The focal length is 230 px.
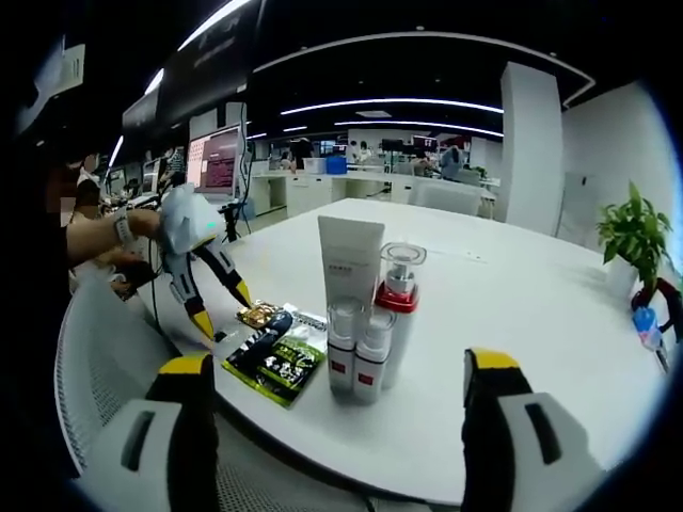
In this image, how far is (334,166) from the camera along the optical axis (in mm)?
2917

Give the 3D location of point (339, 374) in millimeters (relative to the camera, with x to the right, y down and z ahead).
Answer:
(1, 122, 205)

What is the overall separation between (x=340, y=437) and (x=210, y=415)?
16.9cm

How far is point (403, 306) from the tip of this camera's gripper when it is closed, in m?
0.066

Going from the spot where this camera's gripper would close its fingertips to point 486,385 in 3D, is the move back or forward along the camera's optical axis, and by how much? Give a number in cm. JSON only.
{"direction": "back", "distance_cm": 6.8}

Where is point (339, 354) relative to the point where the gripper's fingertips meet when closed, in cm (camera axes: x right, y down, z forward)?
(-1.1, 3.6, 6.3)

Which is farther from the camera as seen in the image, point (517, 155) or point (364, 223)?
point (517, 155)

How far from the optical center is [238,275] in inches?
12.32

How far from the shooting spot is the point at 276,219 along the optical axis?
3503 millimetres

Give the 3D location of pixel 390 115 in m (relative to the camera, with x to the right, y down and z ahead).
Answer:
(1.257, -3.454, 4.681)

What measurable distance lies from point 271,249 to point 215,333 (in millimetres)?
336

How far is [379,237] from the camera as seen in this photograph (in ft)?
0.591

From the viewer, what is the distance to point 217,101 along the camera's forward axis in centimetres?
42.2

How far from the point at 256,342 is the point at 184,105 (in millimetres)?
738

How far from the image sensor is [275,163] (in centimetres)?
374.4

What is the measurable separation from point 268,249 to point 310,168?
104.45 inches

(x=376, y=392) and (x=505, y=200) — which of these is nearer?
(x=376, y=392)

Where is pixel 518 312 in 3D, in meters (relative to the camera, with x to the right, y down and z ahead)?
(0.348, 0.111, 0.324)

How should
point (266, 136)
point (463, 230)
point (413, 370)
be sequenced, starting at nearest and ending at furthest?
point (413, 370)
point (463, 230)
point (266, 136)

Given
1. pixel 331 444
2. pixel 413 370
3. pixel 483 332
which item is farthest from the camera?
pixel 483 332

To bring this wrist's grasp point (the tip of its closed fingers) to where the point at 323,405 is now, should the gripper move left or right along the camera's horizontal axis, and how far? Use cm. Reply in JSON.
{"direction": "left", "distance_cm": 2.8}

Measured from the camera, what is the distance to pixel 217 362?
0.249 meters

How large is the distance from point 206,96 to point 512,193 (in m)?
2.798

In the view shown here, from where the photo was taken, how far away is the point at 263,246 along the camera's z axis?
624mm

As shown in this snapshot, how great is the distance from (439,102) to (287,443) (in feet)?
16.959

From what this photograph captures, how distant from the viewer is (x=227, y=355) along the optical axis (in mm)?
263

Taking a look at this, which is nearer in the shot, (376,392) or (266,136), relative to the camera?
(376,392)
